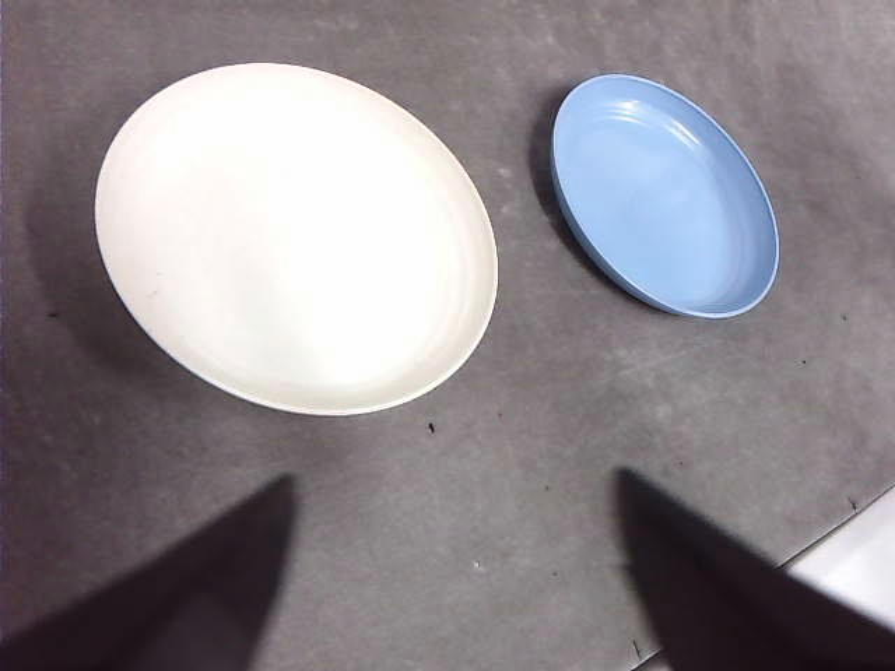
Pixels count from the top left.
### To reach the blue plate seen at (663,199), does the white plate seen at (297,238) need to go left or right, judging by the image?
right

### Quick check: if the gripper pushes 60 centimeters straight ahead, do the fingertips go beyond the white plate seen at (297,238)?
Yes.

